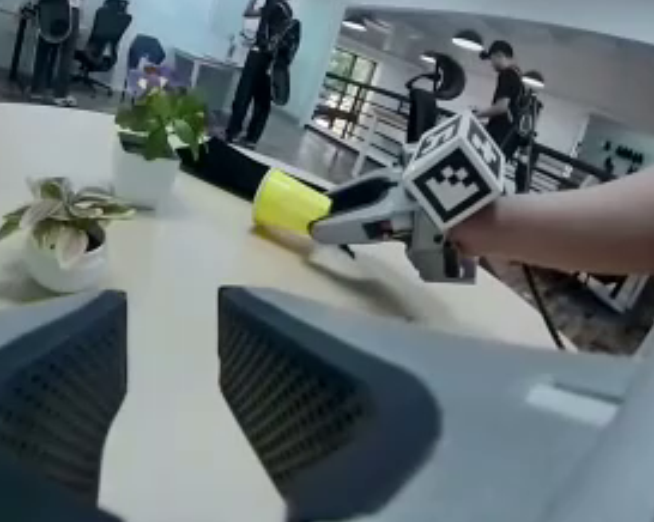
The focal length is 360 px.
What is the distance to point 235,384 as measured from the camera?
0.121 metres

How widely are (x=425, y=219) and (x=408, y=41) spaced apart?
17.904 ft

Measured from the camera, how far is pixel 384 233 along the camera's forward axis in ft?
1.295

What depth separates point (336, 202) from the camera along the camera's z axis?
464 millimetres

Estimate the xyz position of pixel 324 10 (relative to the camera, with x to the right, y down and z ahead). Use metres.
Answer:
(0.219, -3.465, 4.522)

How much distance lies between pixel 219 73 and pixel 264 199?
401.4 centimetres

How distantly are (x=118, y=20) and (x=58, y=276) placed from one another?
12.825 feet

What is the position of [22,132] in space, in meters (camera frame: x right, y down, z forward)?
(-0.407, -0.148, 0.356)

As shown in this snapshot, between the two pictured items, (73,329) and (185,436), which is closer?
(73,329)

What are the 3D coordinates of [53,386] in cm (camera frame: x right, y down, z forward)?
(-5.9, 3.6, 7.4)

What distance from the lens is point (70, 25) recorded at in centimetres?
200.4

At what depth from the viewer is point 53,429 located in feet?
0.253

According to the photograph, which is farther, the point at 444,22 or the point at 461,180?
the point at 444,22

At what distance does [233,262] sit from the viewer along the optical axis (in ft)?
1.216

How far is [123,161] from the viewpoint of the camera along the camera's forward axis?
31.4cm

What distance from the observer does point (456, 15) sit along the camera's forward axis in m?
3.927

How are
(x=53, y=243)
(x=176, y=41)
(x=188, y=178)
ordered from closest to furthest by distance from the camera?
(x=53, y=243)
(x=188, y=178)
(x=176, y=41)

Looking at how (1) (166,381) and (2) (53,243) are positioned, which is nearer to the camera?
(2) (53,243)

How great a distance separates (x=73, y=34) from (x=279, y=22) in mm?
1874

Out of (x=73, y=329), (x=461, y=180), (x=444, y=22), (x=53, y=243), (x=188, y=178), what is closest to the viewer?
(x=73, y=329)

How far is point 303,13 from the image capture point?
14.311ft

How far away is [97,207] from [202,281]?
127mm

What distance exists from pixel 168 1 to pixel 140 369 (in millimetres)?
4526
